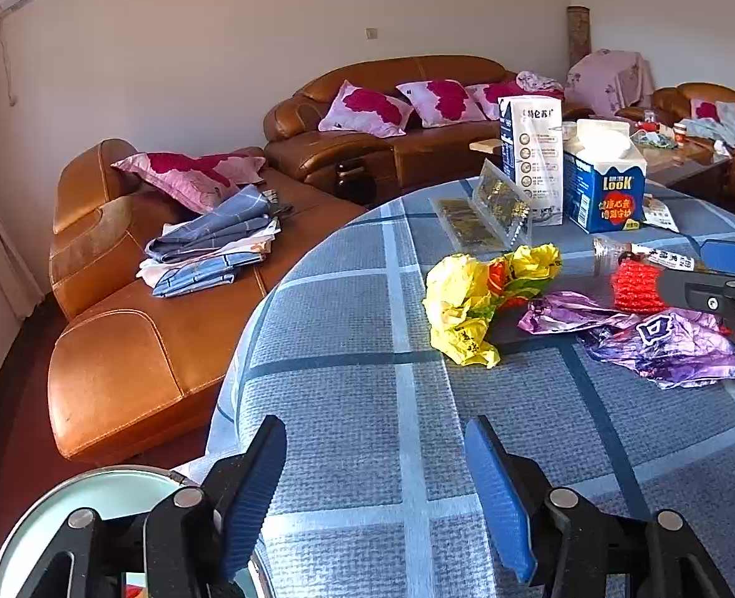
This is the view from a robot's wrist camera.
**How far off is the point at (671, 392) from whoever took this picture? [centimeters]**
~16.7 centimeters.

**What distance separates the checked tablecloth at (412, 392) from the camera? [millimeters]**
~204 millimeters.

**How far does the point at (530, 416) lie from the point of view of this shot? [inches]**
~7.1 inches.

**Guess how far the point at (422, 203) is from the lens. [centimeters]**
~42.0 centimeters.

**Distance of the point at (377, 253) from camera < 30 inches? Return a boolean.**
True

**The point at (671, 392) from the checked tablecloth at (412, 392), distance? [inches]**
~6.1 inches.

